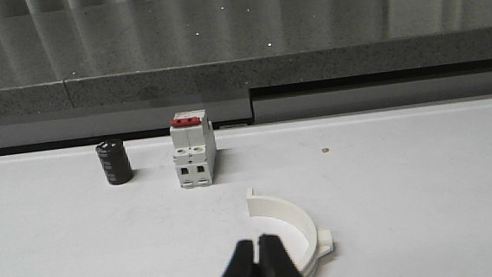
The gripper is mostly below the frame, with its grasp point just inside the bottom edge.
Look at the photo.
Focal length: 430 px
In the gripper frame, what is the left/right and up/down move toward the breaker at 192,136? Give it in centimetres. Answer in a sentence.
The in-plane displacement from the gripper axis to the breaker at 192,136 amounts to 7.2 cm to the left and 7.1 cm down.

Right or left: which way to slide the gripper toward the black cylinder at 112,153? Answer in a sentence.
In the photo, the black cylinder at 112,153 is found to the left of the gripper.

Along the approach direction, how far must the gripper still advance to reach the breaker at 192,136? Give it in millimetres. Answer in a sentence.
Measured along the approach axis, the fingertips are short of the breaker at 192,136 by 335 mm.

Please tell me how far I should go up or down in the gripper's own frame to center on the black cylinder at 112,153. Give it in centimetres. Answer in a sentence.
The up/down offset of the black cylinder at 112,153 from the tool axis, in the gripper's frame, is 9.6 cm down.

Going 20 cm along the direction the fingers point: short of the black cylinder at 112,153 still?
yes

